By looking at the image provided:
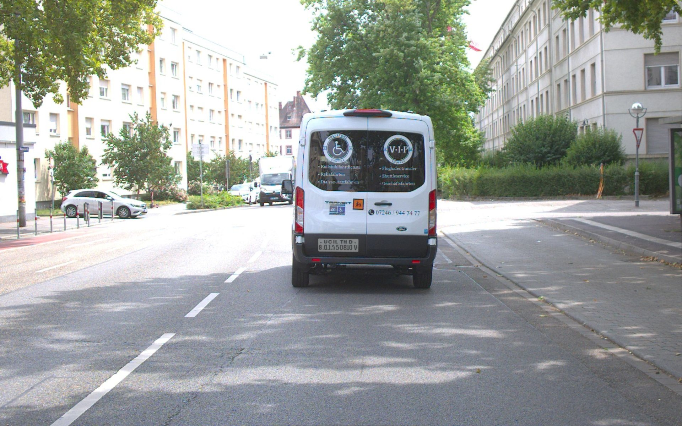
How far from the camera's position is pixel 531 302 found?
1541 cm

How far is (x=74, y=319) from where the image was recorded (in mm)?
13572

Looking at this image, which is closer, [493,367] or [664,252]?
[493,367]

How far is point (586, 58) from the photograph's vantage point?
67684 mm

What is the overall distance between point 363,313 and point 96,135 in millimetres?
67625

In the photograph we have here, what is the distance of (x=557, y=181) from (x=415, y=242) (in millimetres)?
37262

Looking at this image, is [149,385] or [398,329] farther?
[398,329]

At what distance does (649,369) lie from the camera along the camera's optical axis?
33.2 feet

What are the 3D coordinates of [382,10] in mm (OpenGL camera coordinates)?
(2670, 12148, -74970)

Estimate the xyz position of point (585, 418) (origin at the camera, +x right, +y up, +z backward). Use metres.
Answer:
(1.63, -1.38, -8.04)

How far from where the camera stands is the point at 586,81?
228ft

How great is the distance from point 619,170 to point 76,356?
4112cm

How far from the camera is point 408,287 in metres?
17.2

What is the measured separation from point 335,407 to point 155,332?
174 inches

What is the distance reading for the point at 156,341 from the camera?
38.4 ft

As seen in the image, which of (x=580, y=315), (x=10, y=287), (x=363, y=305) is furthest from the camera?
(x=10, y=287)

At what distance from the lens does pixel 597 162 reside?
50.6 meters

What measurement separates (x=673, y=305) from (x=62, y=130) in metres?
62.8

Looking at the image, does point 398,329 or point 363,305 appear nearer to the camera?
point 398,329

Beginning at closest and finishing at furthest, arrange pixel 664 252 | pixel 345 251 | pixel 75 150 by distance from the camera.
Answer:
pixel 345 251, pixel 664 252, pixel 75 150

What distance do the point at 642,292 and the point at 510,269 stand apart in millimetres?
4399

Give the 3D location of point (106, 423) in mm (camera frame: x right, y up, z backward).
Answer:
(-1500, -1378, -7855)

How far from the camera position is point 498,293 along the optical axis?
16531 millimetres
